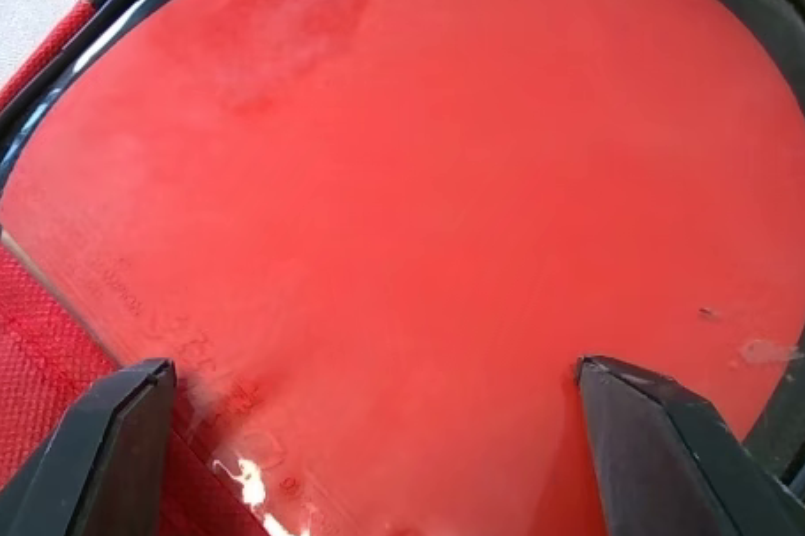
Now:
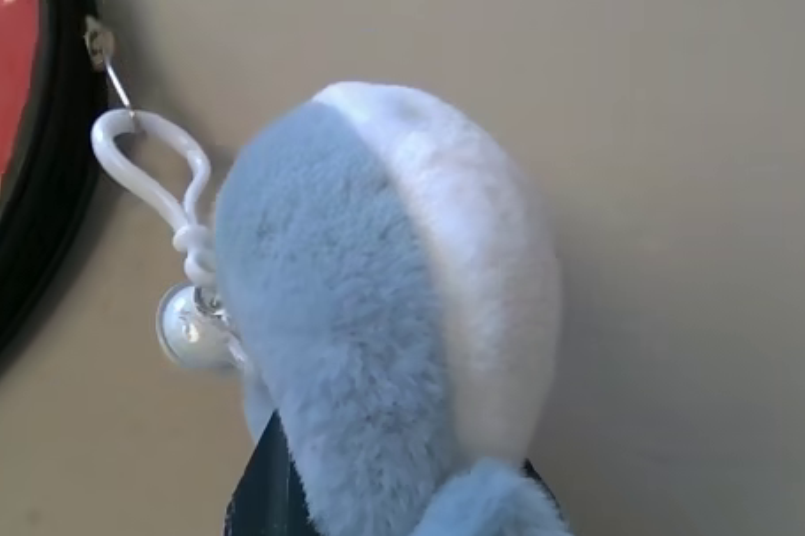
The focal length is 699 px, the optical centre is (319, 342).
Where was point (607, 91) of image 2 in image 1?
out of view
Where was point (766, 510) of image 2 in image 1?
out of view
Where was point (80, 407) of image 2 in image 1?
out of view
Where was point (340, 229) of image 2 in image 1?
out of view
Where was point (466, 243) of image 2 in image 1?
out of view
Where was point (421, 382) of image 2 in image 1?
out of view
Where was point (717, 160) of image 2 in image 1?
out of view
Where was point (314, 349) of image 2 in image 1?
out of view
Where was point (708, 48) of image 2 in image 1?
out of view
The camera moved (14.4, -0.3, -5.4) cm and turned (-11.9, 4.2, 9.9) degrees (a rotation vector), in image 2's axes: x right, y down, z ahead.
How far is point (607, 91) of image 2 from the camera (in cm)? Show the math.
Match in image 1: out of view, so can't triangulate
Depth by eye ≈ 15.8 cm
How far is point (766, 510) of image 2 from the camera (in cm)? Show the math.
Match in image 1: out of view, so can't triangulate
Depth by eye ≈ 14.4 cm
